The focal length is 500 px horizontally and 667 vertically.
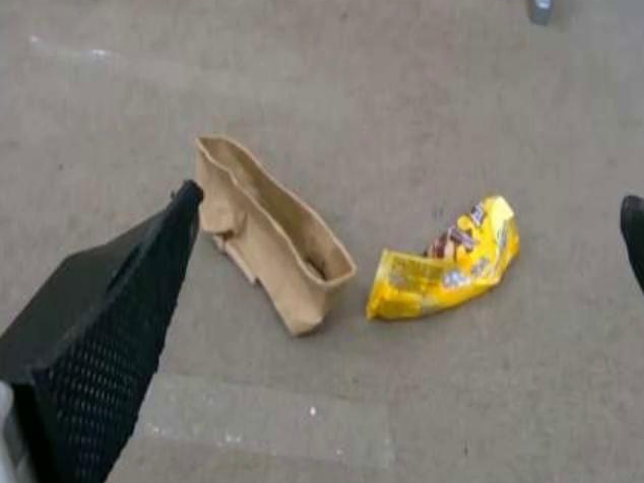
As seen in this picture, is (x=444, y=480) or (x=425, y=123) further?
(x=425, y=123)

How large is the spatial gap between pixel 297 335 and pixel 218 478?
0.388 ft

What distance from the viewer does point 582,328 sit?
19.59 inches

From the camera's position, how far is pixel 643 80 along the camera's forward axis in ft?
2.63

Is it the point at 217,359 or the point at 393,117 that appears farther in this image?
the point at 393,117

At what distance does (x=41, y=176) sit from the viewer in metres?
0.62

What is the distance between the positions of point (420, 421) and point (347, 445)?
0.07 metres

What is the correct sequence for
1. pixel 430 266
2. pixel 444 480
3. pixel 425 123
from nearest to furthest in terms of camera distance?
pixel 444 480 < pixel 430 266 < pixel 425 123

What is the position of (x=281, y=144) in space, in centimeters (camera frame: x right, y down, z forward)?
(-5.1, -9.6, 66.6)

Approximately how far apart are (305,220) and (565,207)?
1.130 feet

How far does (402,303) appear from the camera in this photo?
1.572 feet

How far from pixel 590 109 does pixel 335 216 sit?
0.46 metres

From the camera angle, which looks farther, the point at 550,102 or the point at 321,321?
the point at 550,102

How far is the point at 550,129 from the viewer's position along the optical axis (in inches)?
27.76

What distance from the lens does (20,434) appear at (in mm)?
76

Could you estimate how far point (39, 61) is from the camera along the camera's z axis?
763 mm

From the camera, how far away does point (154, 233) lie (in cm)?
10.8

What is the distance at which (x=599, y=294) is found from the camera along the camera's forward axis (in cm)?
52.4

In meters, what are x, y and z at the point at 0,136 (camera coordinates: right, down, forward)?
(-0.396, -0.099, 0.658)

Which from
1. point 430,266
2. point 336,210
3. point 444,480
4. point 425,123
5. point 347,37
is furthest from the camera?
point 347,37

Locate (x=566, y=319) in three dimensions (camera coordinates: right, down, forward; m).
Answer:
(0.258, 0.062, 0.503)

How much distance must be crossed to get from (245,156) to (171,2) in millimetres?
462

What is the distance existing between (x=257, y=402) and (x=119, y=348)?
367mm
